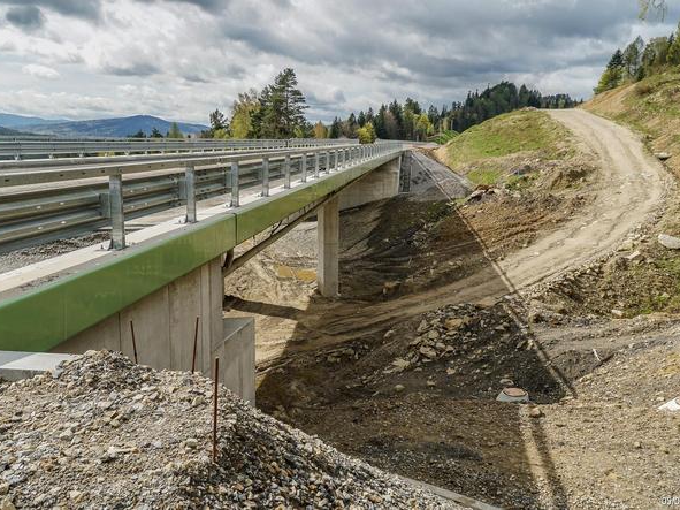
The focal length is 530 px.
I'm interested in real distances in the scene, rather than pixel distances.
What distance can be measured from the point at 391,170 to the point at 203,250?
35792 mm

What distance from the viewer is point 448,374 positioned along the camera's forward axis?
42.0ft

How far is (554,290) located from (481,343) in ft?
14.5

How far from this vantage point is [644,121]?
45041mm

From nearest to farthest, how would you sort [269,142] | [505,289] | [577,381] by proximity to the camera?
1. [577,381]
2. [505,289]
3. [269,142]

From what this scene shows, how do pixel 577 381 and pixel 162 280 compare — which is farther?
pixel 577 381

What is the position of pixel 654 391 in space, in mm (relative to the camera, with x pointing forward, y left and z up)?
(9692, -5636, -2458)

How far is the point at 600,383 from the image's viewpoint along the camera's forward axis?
35.6ft

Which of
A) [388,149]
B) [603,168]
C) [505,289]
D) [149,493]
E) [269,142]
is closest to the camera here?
[149,493]

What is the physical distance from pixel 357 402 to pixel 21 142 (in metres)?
17.2

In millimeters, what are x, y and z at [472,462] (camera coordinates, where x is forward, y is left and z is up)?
(8148, -2008, -3145)

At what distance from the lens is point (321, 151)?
642 inches

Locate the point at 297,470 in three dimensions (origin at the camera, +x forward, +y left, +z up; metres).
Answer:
(3.22, 0.26, -1.30)

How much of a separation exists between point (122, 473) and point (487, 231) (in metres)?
24.5

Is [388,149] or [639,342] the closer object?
[639,342]

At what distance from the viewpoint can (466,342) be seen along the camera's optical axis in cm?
1431

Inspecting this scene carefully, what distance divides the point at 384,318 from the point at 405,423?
27.6 ft

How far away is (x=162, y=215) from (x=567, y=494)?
704 cm

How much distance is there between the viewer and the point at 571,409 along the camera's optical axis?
982 cm

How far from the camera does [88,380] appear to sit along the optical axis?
11.0 ft

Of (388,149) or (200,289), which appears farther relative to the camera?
(388,149)

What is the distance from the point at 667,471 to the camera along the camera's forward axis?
705 centimetres

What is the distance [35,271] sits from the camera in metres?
4.71
